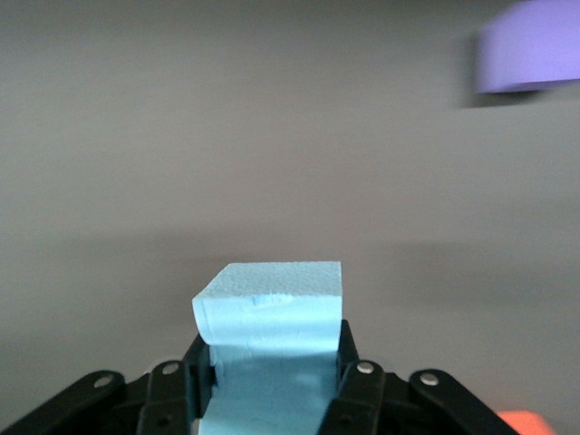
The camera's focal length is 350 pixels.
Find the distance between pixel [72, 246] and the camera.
15.5 inches.
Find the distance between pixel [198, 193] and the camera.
14.6 inches.
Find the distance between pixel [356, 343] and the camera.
15.6 inches.
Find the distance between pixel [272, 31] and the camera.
13.3 inches.
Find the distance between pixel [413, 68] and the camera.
13.2 inches.
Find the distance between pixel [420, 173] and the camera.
14.0 inches.
